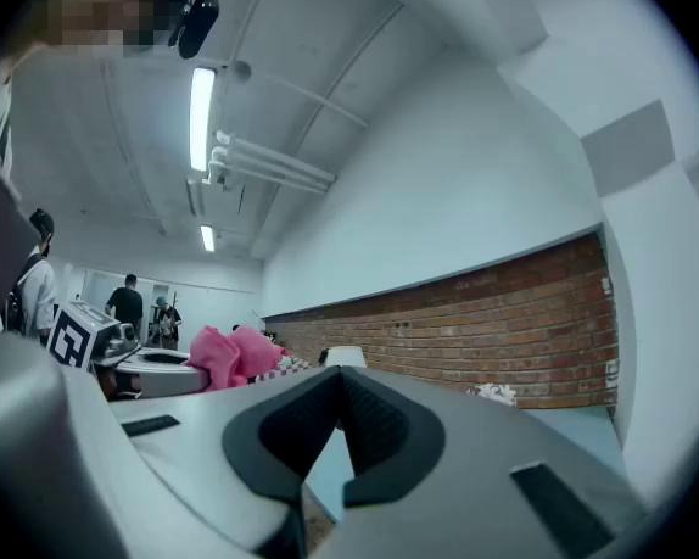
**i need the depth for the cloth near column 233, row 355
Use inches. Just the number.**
6.4

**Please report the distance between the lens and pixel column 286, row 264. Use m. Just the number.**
2.829

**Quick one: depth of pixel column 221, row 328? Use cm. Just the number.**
363.1

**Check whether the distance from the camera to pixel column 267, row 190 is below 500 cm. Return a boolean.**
true

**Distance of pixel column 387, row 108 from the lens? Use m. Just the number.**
1.201

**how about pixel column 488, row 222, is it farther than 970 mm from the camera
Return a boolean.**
false

